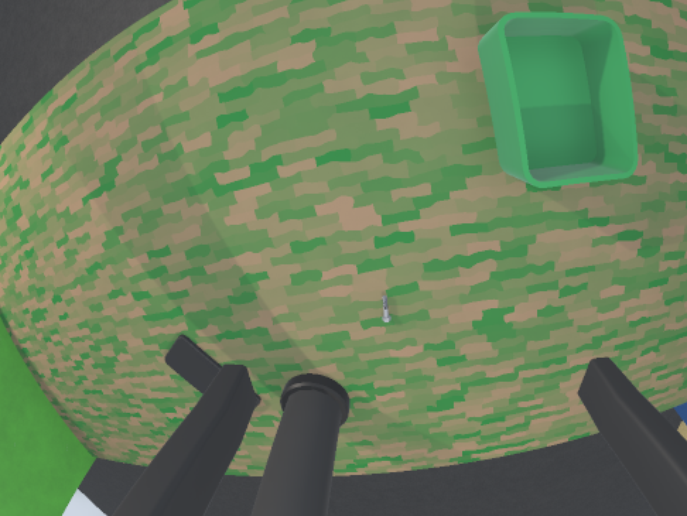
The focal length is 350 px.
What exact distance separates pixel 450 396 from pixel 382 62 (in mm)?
383

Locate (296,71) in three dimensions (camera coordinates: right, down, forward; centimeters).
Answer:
(-4.9, -17.3, 29.1)

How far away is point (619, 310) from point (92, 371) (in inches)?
32.23

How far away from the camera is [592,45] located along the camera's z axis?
8.38 inches

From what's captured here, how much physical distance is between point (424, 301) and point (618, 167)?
0.235 m

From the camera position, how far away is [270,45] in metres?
0.284

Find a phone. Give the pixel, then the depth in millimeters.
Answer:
(194, 364), 424 millimeters

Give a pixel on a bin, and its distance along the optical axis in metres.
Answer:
(560,98), 0.256 metres

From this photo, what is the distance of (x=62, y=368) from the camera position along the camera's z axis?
0.511 metres

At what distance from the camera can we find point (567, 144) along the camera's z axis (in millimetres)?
270

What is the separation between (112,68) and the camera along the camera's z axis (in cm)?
30.6

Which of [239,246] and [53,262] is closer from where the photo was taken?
[239,246]

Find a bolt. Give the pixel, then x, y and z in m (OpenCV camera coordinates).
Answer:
(385, 310), at (0.043, 0.055, 0.357)

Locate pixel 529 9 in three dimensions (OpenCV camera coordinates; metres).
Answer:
(0.157, -0.240, 0.233)

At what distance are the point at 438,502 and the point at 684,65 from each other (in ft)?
7.799

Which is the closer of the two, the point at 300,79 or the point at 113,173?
the point at 300,79

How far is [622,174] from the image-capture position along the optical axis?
0.212 meters

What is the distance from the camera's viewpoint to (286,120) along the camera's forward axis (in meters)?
0.309

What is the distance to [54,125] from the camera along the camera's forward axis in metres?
0.339
